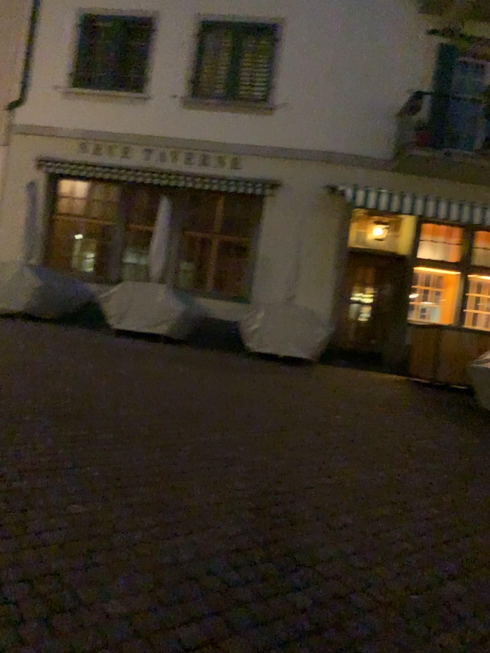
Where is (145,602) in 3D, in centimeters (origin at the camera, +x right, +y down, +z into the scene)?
(-37, 107, 205)

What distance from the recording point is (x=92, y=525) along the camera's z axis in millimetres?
2541

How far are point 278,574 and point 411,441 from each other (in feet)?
9.26

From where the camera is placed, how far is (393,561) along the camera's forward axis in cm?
264

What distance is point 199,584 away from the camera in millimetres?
2209

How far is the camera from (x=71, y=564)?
221cm

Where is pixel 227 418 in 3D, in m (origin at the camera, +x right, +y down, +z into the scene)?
(-0.15, 0.87, 4.77)

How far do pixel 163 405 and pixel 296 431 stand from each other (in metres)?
1.19

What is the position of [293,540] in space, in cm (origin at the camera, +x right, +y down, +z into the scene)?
(25, 110, 270)

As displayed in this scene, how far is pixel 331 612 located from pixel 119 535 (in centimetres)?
99

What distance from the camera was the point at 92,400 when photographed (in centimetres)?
456

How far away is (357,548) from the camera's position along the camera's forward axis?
8.91ft

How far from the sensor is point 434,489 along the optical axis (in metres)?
3.73

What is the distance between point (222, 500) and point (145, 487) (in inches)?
17.2

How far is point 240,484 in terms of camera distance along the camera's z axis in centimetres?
331

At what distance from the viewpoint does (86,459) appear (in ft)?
10.9
